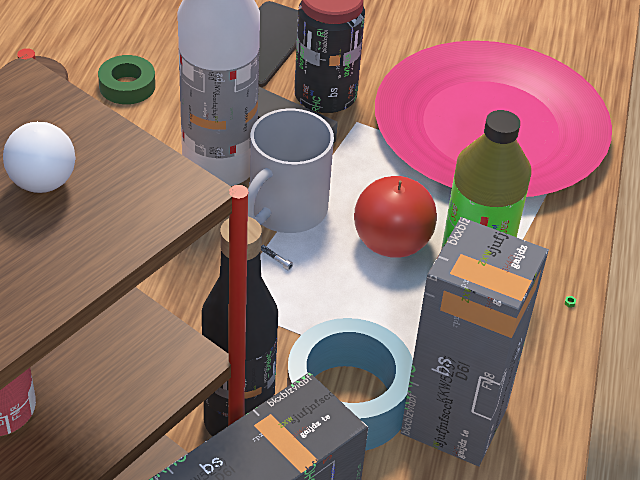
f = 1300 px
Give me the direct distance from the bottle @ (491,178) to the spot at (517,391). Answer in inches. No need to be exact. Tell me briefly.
I get 7 inches.
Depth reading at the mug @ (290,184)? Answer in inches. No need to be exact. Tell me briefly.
48 inches, roughly.
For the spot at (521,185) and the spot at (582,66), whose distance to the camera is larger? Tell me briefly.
The spot at (582,66) is the farther one.
